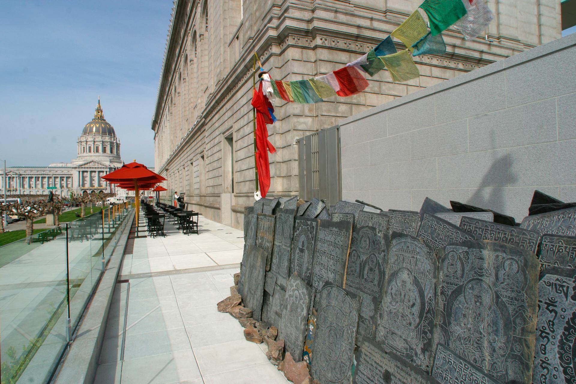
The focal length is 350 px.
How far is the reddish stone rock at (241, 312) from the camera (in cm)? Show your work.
Opposite edges: (228, 312), (251, 311)
Real size ~ 31.7 cm
Apparent size = sqrt((251 - 228)**2 + (312 - 311)**2) = 23 px
Distance = focal length * real size / apparent size = 350 * 31.7 / 23 = 482.4 cm
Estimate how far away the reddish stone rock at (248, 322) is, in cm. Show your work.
Opposite edges: (239, 322), (256, 321)
Real size ~ 22.7 cm
Apparent size = sqrt((256 - 239)**2 + (322 - 321)**2) = 17 px
Distance = focal length * real size / apparent size = 350 * 22.7 / 17 = 467.4 cm
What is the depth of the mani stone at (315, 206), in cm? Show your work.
Opposite edges: (317, 199), (307, 217)
Real size ~ 24.3 cm
Apparent size = sqrt((317 - 307)**2 + (217 - 199)**2) = 21 px
Distance = focal length * real size / apparent size = 350 * 24.3 / 21 = 405.0 cm
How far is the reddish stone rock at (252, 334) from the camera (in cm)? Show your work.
Opposite edges: (244, 336), (261, 336)
Real size ~ 20.1 cm
Apparent size = 261 - 244 = 17 px
Distance = focal length * real size / apparent size = 350 * 20.1 / 17 = 413.8 cm
